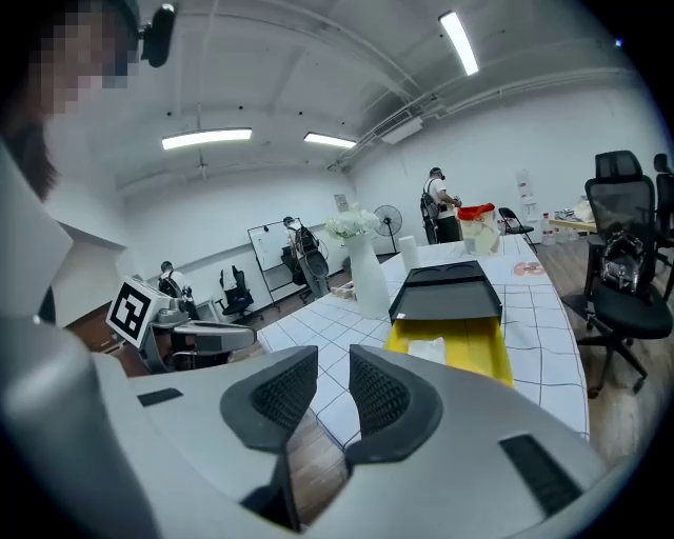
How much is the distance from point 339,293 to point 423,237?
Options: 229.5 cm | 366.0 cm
366.0 cm
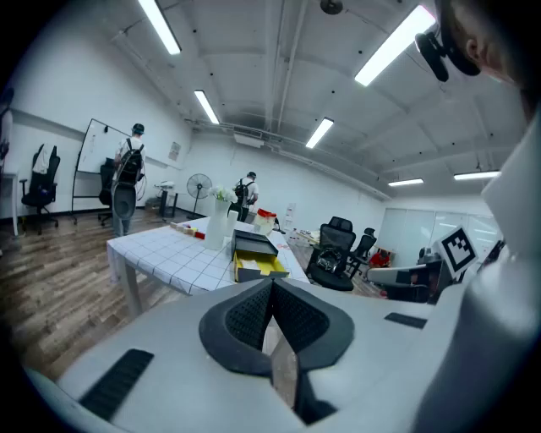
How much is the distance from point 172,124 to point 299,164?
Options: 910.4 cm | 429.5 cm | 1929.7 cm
429.5 cm
